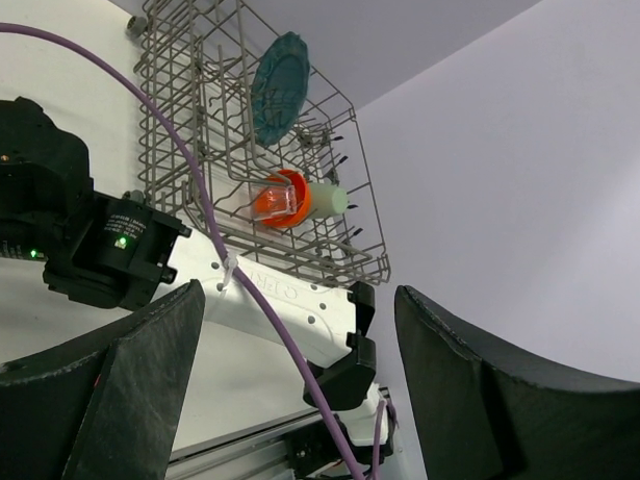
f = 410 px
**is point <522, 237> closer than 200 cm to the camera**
yes

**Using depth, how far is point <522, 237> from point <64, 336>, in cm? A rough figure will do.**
~81 cm

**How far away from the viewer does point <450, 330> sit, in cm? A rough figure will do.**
I'd estimate 10 cm.

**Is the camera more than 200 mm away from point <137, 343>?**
no

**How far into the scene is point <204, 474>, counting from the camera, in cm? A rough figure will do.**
Maybe 50 cm.

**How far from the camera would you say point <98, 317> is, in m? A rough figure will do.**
Roughly 0.47 m.

